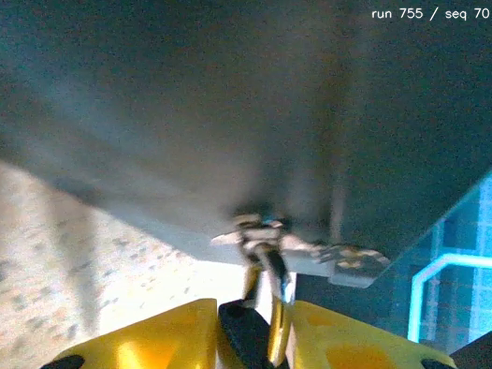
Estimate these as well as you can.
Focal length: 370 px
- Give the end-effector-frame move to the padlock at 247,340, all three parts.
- left 0.1 cm, down 0.1 cm, back 0.6 cm
